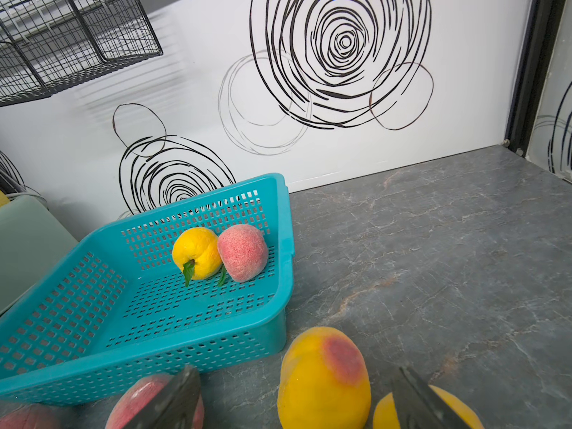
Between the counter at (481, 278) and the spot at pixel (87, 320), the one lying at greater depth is the spot at pixel (87, 320).
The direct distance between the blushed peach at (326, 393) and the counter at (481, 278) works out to 0.223 metres.
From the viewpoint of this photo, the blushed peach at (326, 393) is 0.164 metres away.
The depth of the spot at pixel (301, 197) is 0.526 metres.
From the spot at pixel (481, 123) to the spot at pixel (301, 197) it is 0.398 metres.
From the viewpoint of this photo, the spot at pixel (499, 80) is 0.438 metres away.
